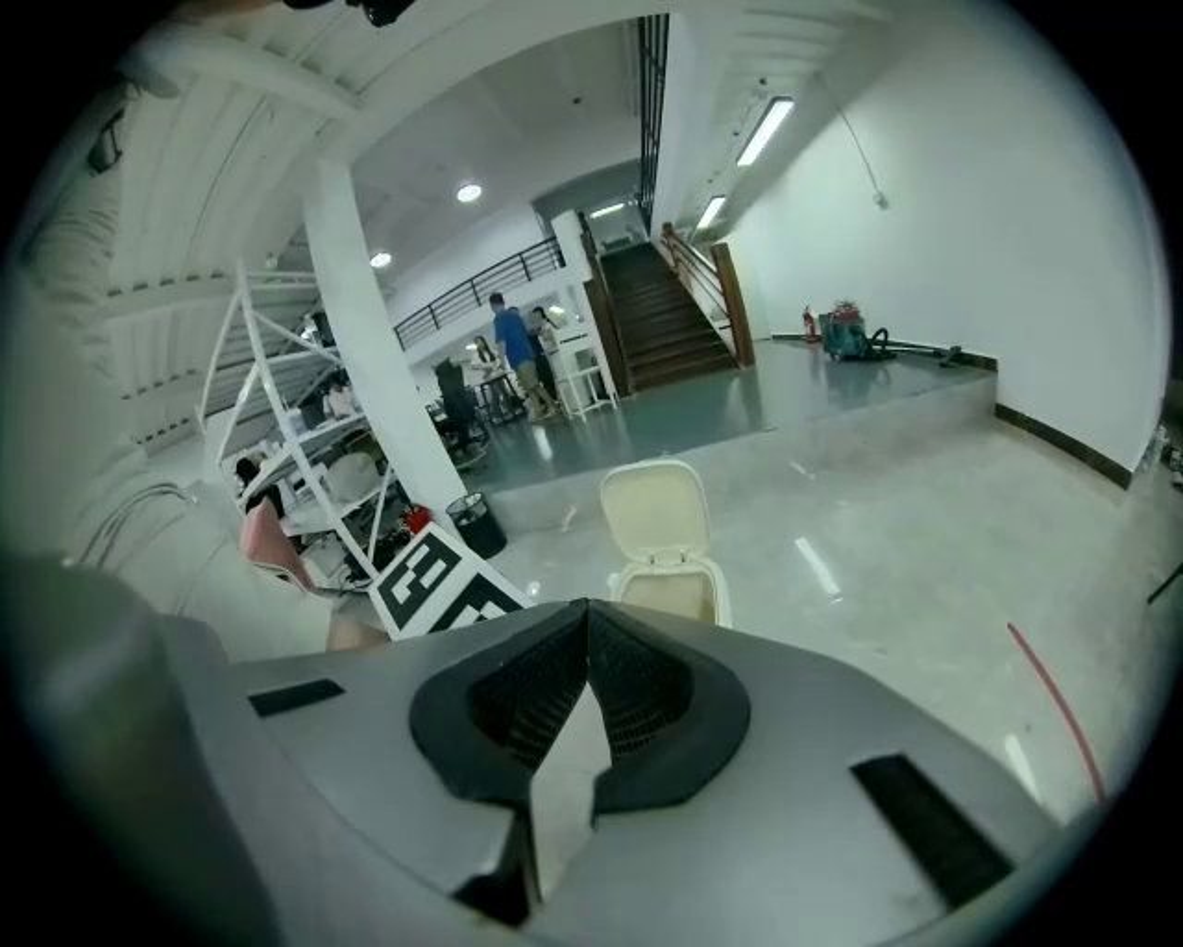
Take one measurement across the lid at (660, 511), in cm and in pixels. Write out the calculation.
Actual size: about 18.7 cm
Opposite edges: (608, 524), (705, 501)
Size in the image = sqrt((705 - 608)^2 + (524 - 501)^2) = 100 px
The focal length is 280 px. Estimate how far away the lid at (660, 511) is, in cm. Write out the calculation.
Distance from the camera = focal length * actual size / size in the image = 280 * 18.7 / 100 = 52.4 cm
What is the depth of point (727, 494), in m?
1.28
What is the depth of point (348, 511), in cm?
111.3
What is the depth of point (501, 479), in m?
1.73
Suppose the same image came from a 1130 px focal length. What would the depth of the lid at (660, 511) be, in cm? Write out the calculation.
Distance from the camera = focal length * actual size / size in the image = 1130 * 18.7 / 100 = 211.3 cm
